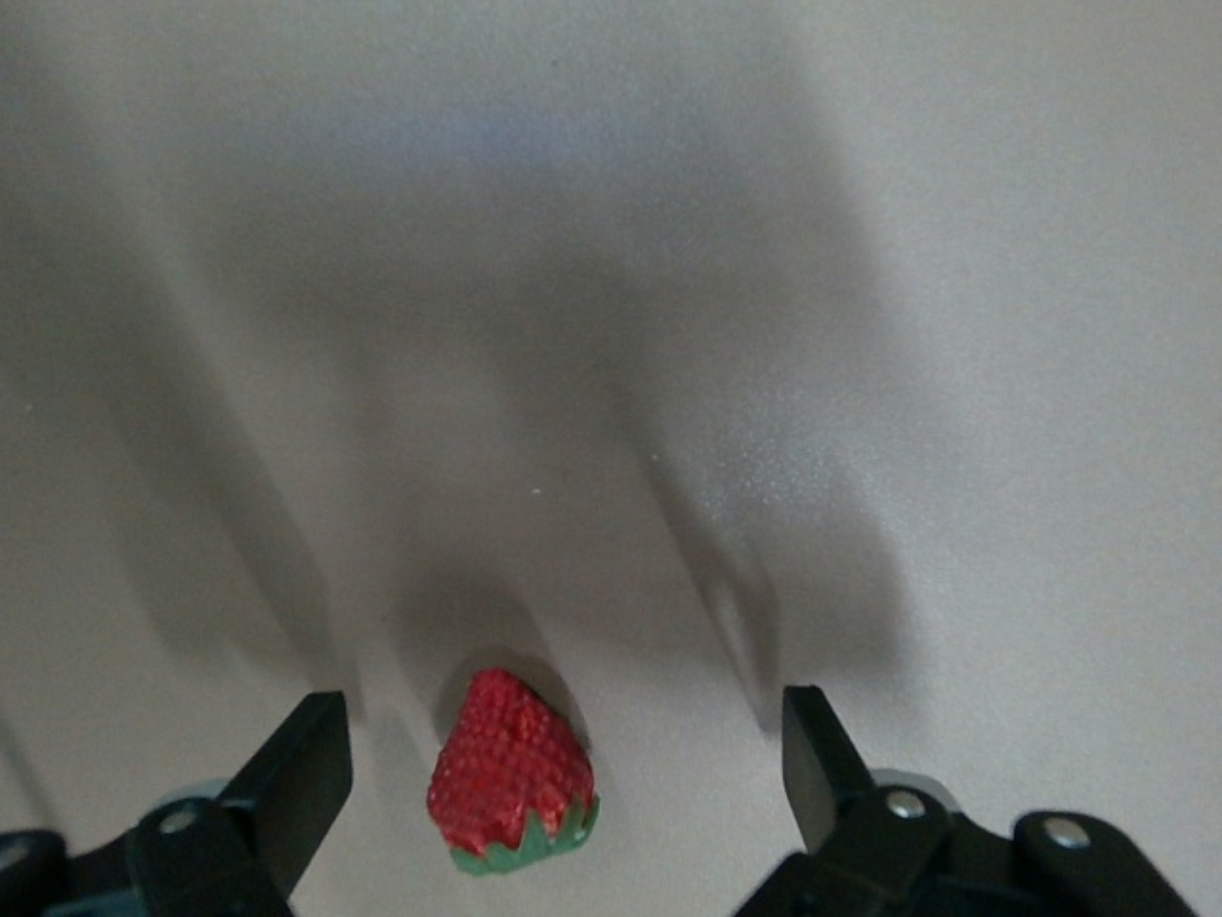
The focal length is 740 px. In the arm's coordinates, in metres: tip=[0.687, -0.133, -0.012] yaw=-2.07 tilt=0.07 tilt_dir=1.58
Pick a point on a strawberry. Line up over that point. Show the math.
Strawberry: pixel (510, 791)
Going straight down, the gripper lands at: (567, 730)
Gap right in the image ≈ -0.007 m
Gap up in the image ≈ 0.003 m
Image right, in the arm's axes = (cos(yaw), sin(yaw)) = (cos(-2.07), sin(-2.07)) = (-0.479, -0.878)
Image up, in the arm's axes = (-sin(yaw), cos(yaw)) = (0.878, -0.479)
Move = gap right × image right + gap up × image up = -0.007 × (-0.479, -0.878) + 0.003 × (0.878, -0.479) = (0.006, 0.005) m
Target = tip + move = (0.687, -0.133) + (0.006, 0.005) = (0.693, -0.128) m
Distance to move = √(0.006² + 0.005²) = 0.008 m
Lined up before moving (within 0.02 m)? 0.008 < 0.02, so yes
